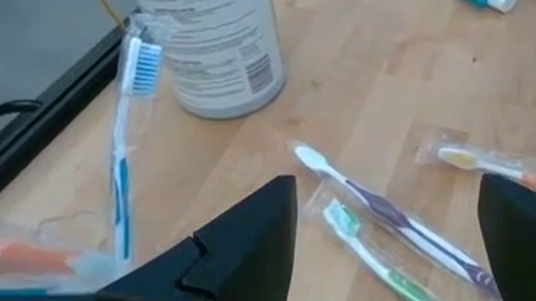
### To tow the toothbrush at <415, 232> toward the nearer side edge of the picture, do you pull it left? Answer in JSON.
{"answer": "no"}

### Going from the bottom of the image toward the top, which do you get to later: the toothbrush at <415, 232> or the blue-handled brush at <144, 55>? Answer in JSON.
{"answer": "the blue-handled brush"}

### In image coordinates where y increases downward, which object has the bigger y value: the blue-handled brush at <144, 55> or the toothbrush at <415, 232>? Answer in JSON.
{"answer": "the toothbrush"}

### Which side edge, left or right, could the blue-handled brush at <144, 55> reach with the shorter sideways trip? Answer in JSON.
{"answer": "left"}

